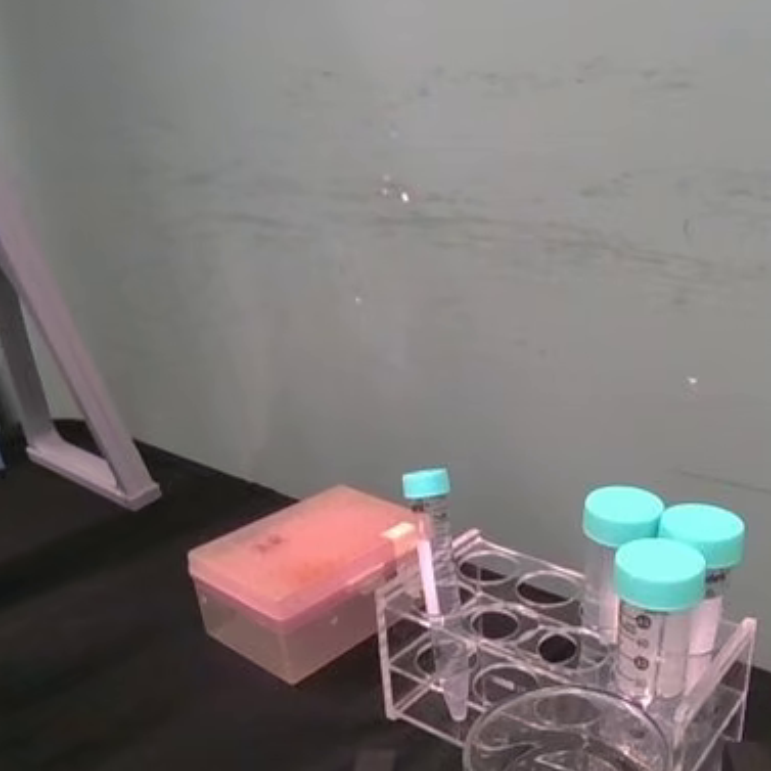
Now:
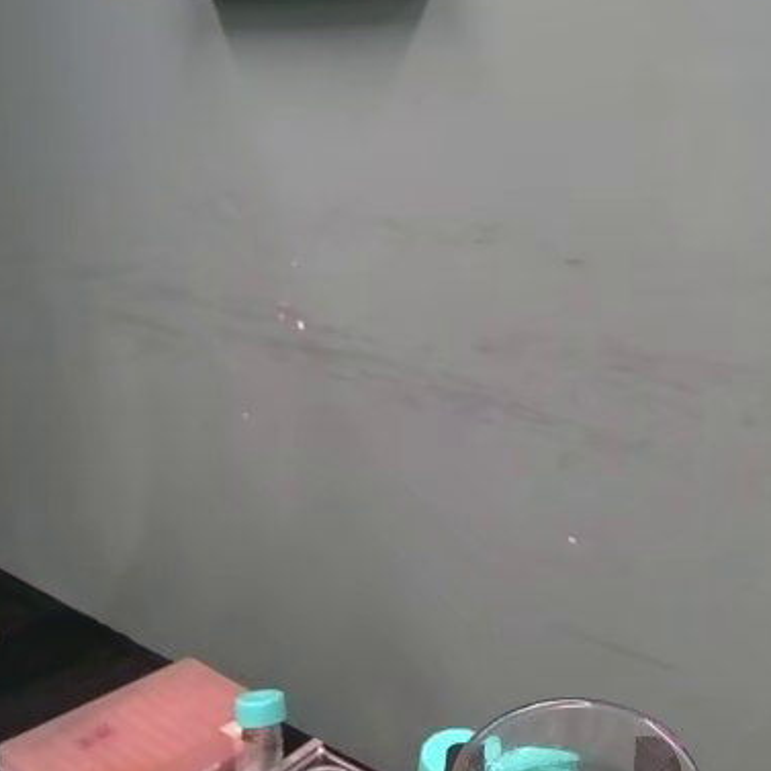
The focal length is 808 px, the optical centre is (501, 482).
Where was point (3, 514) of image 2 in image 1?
[136, 429]
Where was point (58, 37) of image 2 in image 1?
out of view
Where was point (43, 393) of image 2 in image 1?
[163, 305]
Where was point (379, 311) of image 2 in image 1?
[481, 171]
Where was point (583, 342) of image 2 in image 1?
[694, 170]
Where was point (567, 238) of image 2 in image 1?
[672, 60]
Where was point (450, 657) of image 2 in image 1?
[573, 514]
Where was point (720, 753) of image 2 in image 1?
out of view
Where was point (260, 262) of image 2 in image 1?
[360, 139]
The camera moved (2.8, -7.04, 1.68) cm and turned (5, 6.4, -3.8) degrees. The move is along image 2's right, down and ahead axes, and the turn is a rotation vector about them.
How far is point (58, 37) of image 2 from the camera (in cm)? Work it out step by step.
Same point in image 1: out of view, so can't triangulate
Estimated depth ~ 91.2 cm
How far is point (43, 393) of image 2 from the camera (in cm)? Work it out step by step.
Same point in image 1: (163, 305)
Lens distortion: small
Without the rotation = (163, 305) rotated by (-5, -6.4, 3.8) degrees = (69, 344)
Disparity in y = 344 - 393 = -49 px
Pixels from centre = 344 - 482 = -138 px
Depth = (focal length * move down - pixels from centre * move ahead) / disparity = (808 * (-7.04) - (-138) * 1.68) / (-49) = (-5688.32 - (-231.84)) / (-49) = -5456.48 / (-49) = 111.4 cm
